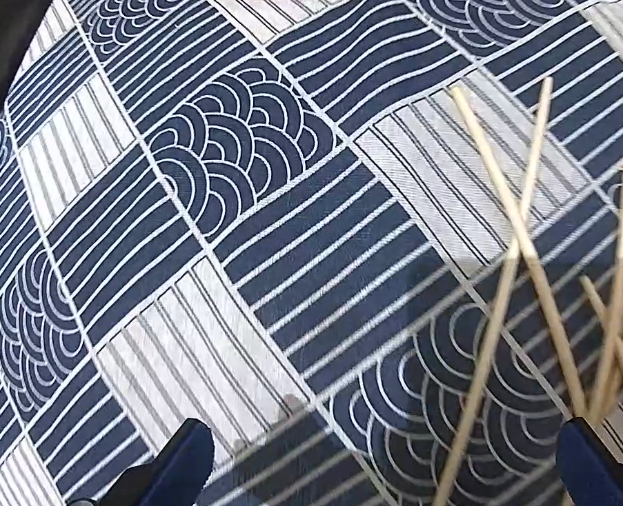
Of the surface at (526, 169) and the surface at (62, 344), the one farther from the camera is the surface at (62, 344).
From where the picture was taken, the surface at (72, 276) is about 19 cm away.
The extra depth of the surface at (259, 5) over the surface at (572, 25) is 4 cm.
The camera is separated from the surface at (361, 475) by 14 cm.
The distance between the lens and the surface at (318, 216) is 17 cm.
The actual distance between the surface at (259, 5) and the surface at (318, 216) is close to 13 cm.
